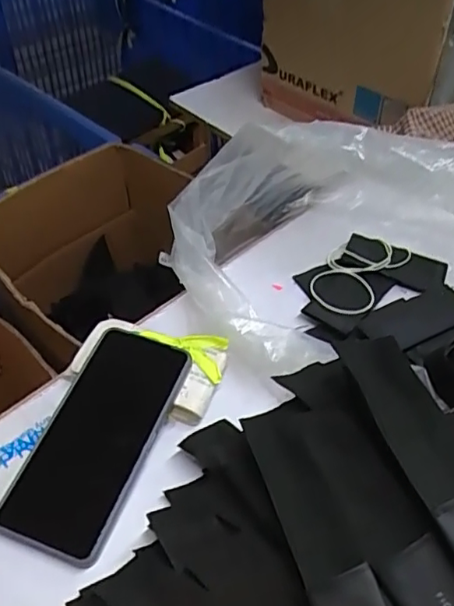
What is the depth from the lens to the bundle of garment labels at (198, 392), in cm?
45.1
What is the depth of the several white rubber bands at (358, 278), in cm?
56.1
